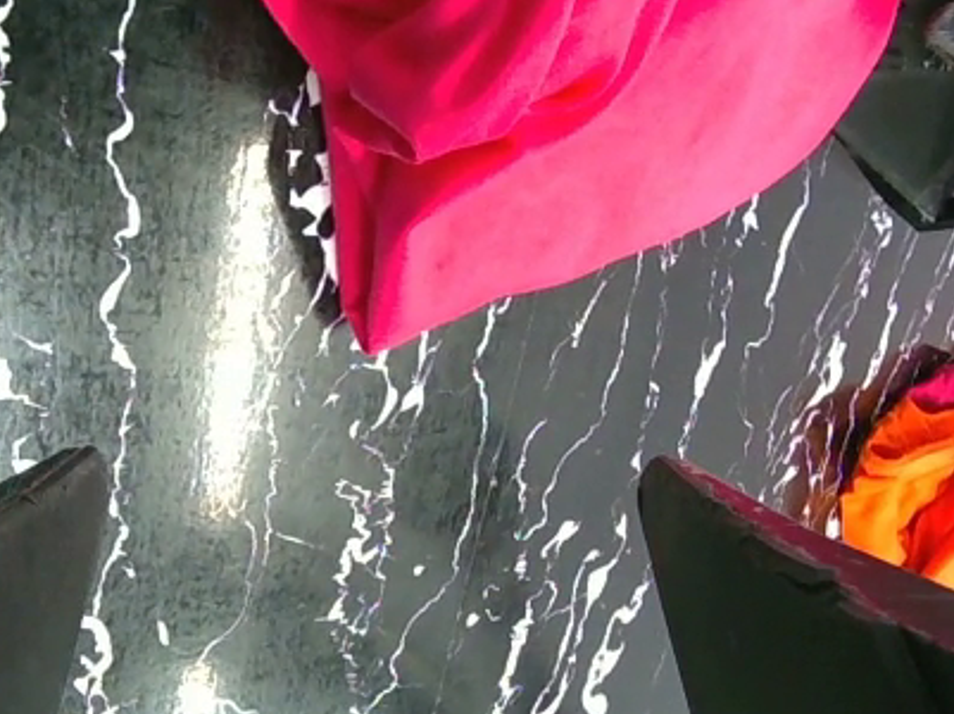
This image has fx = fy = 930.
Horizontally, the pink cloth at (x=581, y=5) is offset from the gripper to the right.
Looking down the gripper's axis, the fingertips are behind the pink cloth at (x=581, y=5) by 3.9 in.
